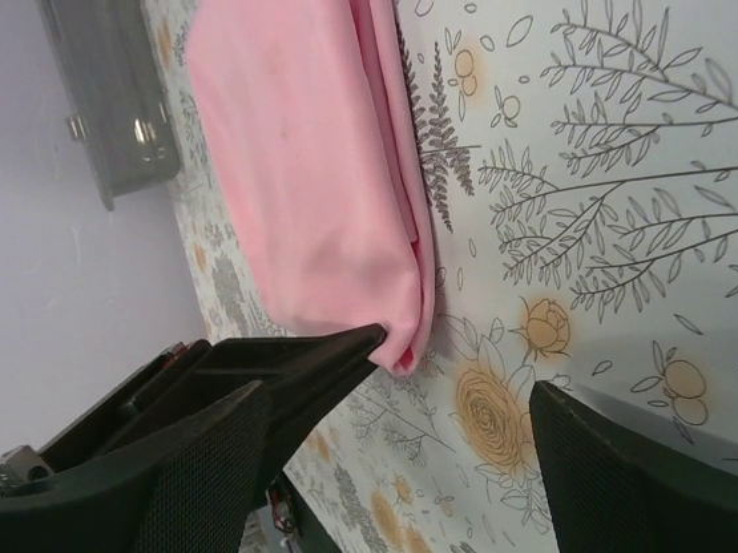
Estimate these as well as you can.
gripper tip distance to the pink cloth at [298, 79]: 5.5 inches
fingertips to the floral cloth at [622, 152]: 3.3 inches
